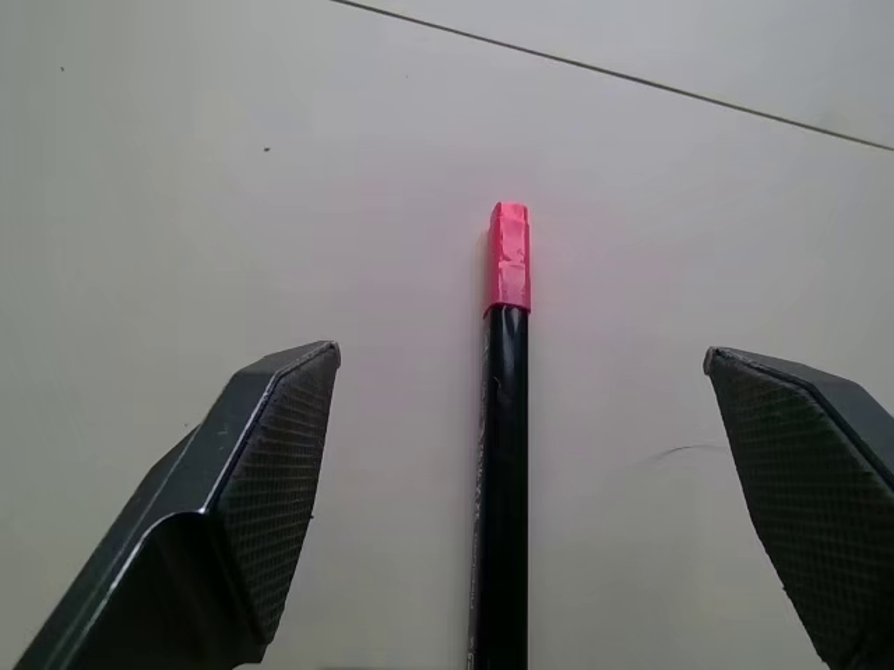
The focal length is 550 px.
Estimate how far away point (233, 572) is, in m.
0.061
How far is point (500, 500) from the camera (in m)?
0.113
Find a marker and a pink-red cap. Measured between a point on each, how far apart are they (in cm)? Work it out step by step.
Marker: pixel (503, 461), depth ≈ 11.6 cm
Pink-red cap: pixel (506, 260), depth ≈ 13.7 cm
Offset in the image plane ≈ 4.5 cm
Depth offset = 13.7 − 11.6 = 2.1 cm
Straight-line distance = √(offset in the image plane² + depth offset²) = √(4.5² + 2.1²) = 5.0 cm
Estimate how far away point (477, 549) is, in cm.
11.1
